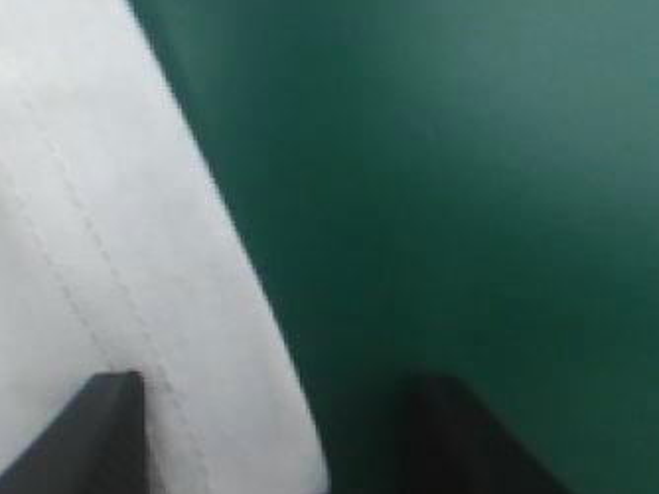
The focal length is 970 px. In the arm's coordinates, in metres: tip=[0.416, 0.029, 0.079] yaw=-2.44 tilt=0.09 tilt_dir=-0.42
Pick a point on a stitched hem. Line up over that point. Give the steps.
Stitched hem: at (210, 411)
Going straight down, the gripper lands at: (277, 446)
Gap right in the picture ≈ -0.008 m
Gap up in the picture ≈ 0.006 m
Picture right, in the arm's axes = (cos(yaw), sin(yaw)) = (cos(-2.44), sin(-2.44)) = (-0.764, -0.645)
Picture up, in the arm's axes = (-sin(yaw), cos(yaw)) = (0.645, -0.764)
Move = gap right * picture right + gap up * picture up = -0.008 * (-0.764, -0.645) + 0.006 * (0.645, -0.764) = (0.010, 0.001) m
New position = tip + move = (0.416, 0.029) + (0.010, 0.001) = (0.426, 0.030) m
Distance to move = sqrt(0.010^2 + 0.001^2) = 0.010 m
Already lined up (within 0.02 m)? 0.010 < 0.02, so yes
